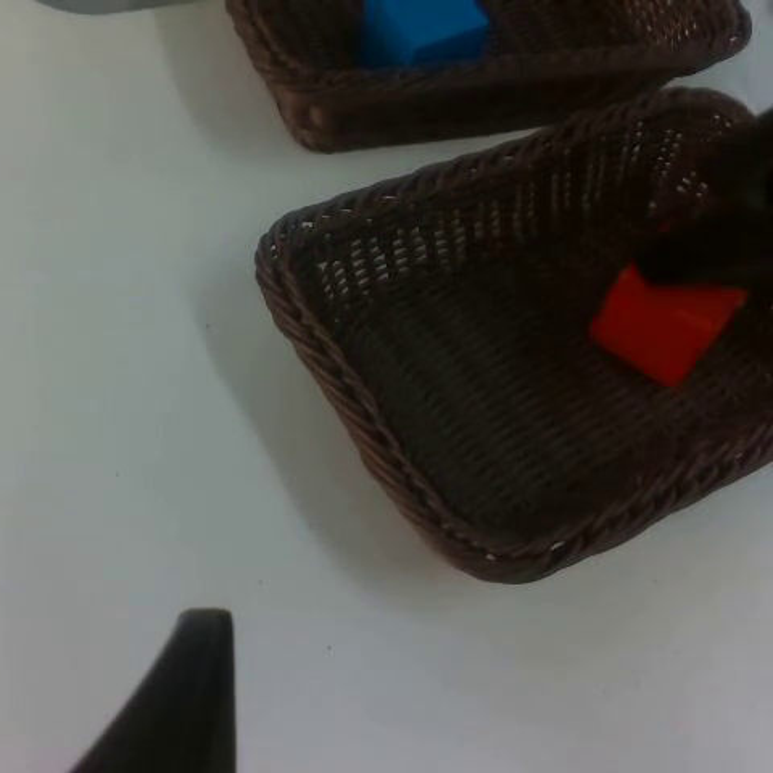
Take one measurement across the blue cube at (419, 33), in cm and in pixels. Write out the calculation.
Actual size ≈ 6.7 cm
Endpoints: (363, 33), (487, 33)
Size in pixels = 487 - 363 = 124 px
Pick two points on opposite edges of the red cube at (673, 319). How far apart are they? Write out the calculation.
Actual size ≈ 5.0 cm
Endpoints: (615, 282), (712, 343)
Size in pixels = √((712 - 615)² + (343 - 282)²) = 115 px
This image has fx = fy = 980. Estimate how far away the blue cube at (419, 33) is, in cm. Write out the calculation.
Depth = focal length × actual size / size in pixels = 980 × 6.7 / 124 = 53.0 cm
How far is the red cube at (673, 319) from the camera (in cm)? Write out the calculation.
Depth = focal length × actual size / size in pixels = 980 × 5.0 / 115 = 42.6 cm
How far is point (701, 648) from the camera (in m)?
0.423
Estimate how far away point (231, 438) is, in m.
0.453
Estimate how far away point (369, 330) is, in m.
0.476
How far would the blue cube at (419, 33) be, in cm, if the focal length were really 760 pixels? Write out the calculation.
Depth = focal length × actual size / size in pixels = 760 × 6.7 / 124 = 41.1 cm
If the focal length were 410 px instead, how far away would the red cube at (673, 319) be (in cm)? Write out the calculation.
Depth = focal length × actual size / size in pixels = 410 × 5.0 / 115 = 17.8 cm
